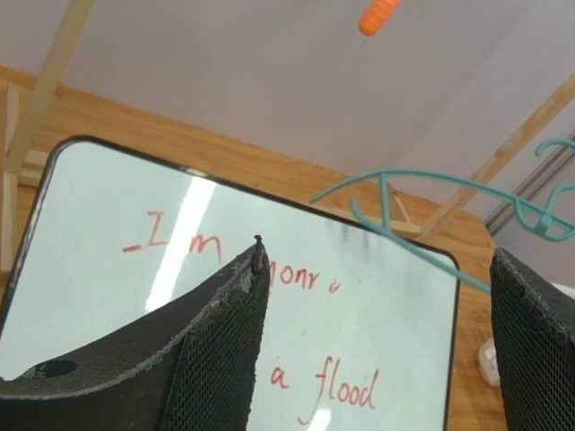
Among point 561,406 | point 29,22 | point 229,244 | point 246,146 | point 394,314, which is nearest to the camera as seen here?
point 561,406

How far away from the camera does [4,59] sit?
0.778 metres

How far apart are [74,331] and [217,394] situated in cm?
36.2

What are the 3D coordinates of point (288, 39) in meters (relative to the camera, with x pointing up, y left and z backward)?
(0.246, -0.004, -0.821)

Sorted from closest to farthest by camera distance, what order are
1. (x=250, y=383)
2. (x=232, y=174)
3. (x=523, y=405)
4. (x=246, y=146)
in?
(x=523, y=405)
(x=250, y=383)
(x=232, y=174)
(x=246, y=146)

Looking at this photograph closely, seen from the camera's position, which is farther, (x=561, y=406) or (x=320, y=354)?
(x=320, y=354)

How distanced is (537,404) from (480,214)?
1.168 m

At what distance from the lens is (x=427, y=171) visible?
1.073 metres

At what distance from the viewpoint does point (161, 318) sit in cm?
10.4

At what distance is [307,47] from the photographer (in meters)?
0.836

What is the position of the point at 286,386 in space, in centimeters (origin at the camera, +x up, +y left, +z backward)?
(-14.5, -0.2, -51.4)

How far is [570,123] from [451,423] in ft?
2.068

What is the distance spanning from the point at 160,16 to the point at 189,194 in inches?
14.65

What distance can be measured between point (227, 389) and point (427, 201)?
1059mm

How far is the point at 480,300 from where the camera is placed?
3.203 feet

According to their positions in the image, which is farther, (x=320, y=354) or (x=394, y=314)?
(x=394, y=314)

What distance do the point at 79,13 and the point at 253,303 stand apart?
47.4 cm

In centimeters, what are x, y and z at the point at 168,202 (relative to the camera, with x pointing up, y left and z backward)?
(1.1, 9.0, -48.3)

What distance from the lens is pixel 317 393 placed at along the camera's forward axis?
0.529m

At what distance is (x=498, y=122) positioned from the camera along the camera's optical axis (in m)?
1.016

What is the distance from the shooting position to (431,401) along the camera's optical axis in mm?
593

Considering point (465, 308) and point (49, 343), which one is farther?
point (465, 308)

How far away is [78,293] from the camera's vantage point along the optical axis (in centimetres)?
44.2
